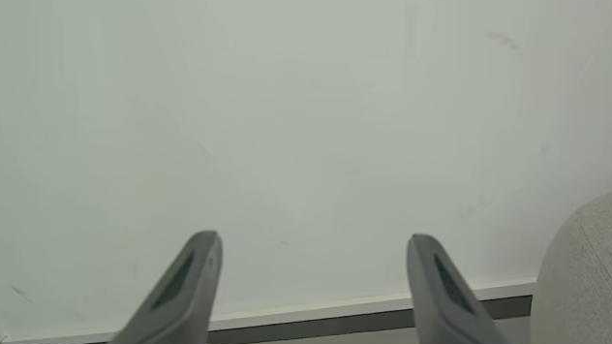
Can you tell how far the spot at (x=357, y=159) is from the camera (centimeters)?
67.1 cm

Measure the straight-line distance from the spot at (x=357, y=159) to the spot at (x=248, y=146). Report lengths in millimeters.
159 mm

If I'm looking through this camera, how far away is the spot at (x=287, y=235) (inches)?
29.2 in

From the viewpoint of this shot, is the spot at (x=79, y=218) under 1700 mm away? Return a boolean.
True

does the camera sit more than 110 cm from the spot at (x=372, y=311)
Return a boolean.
False

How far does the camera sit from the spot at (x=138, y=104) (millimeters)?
693 mm

